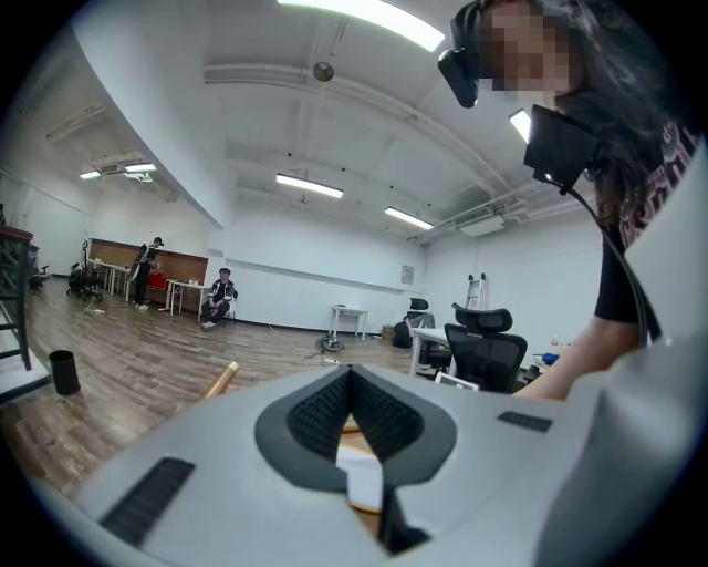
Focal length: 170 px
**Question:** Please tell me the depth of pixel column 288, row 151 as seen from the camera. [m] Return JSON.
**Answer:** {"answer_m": 2.48}

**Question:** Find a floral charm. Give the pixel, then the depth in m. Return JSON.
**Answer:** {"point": null, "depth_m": null}

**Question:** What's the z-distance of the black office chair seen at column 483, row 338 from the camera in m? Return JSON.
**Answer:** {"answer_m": 0.73}

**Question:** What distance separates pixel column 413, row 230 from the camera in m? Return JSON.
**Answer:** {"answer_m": 4.68}

